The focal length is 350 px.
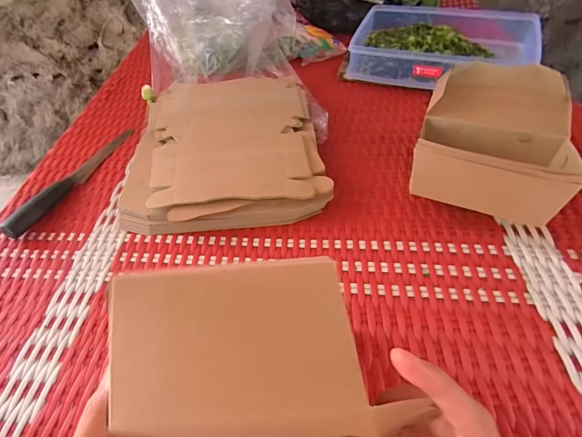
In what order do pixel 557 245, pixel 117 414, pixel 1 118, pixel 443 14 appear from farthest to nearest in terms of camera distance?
pixel 1 118 → pixel 443 14 → pixel 557 245 → pixel 117 414

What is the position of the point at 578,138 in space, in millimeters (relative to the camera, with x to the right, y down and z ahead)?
(375, -106, 527)

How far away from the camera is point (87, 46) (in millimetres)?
1245

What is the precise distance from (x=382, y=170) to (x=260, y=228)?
0.183 meters

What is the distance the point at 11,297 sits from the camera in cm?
34.1

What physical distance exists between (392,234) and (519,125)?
182 millimetres

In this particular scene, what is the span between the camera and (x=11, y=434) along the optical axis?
255mm

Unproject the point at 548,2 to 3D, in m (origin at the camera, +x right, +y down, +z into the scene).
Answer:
(0.765, -0.654, 1.188)

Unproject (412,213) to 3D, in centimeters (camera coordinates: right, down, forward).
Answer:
(13.8, -0.7, 43.7)

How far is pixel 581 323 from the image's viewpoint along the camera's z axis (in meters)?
0.345

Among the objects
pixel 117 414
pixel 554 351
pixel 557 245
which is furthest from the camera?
pixel 557 245

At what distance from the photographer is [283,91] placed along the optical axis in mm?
562

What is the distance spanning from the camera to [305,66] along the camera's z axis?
70.9 centimetres

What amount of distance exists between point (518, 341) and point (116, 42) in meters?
1.436

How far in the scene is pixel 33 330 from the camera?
0.317 m

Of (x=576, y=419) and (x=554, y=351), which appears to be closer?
(x=576, y=419)

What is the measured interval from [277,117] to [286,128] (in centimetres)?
2.4

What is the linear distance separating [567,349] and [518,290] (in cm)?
5.8

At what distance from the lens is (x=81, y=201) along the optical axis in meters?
0.442

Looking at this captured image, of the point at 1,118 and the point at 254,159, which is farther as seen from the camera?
the point at 1,118

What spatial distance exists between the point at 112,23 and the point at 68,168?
3.198 feet

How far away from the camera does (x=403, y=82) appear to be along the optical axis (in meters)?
0.622

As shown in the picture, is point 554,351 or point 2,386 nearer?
point 2,386
